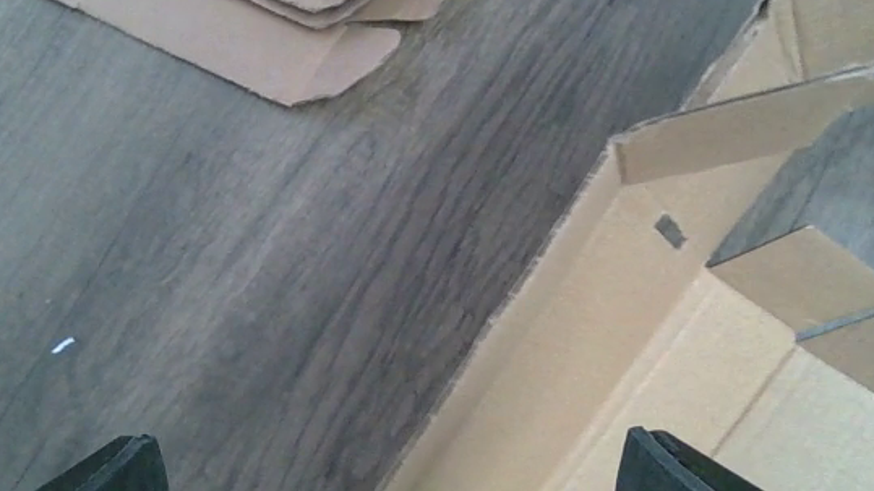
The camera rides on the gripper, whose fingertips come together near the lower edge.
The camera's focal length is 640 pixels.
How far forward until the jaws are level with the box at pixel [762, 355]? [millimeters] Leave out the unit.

118

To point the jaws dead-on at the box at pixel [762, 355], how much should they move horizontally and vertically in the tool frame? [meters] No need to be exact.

right 0.13 and down 0.06

